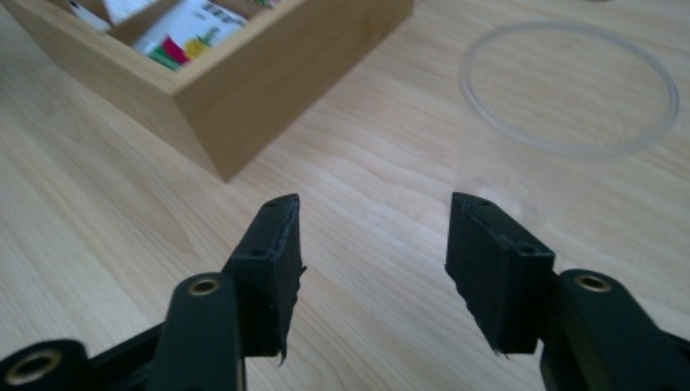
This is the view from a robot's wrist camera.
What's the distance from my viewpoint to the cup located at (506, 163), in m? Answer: Approx. 0.220 m
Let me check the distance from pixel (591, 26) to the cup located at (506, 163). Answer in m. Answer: Approx. 0.171 m
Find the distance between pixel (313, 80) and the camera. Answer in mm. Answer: Approx. 248 mm
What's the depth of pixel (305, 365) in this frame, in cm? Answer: Approx. 16.6 cm
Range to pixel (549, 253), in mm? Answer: Approx. 69 mm
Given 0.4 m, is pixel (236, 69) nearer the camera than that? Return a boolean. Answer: True
